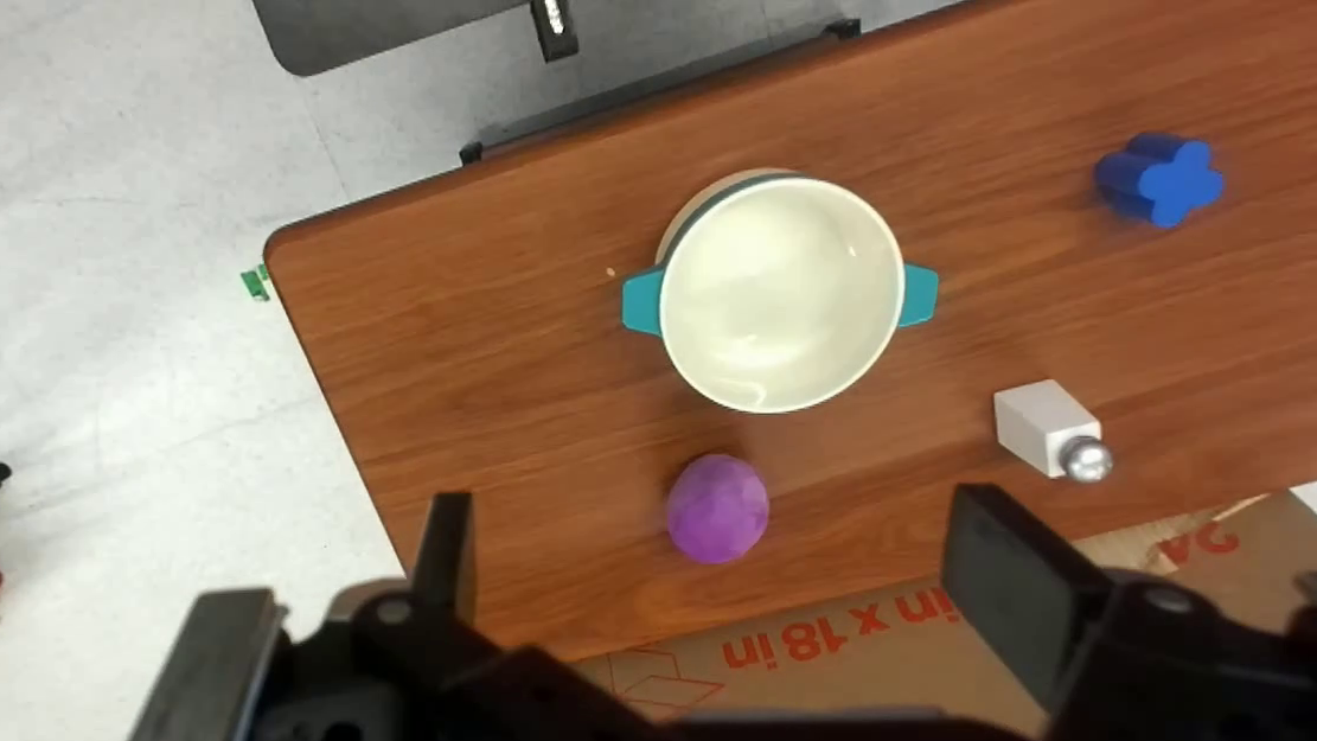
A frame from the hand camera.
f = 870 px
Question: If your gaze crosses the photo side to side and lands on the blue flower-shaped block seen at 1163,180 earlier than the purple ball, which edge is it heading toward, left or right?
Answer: left

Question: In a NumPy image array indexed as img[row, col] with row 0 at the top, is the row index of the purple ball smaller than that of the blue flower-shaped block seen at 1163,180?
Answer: no

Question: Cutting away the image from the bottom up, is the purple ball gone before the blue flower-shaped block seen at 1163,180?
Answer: yes

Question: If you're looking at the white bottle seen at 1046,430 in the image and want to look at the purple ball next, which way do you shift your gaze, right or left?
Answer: left

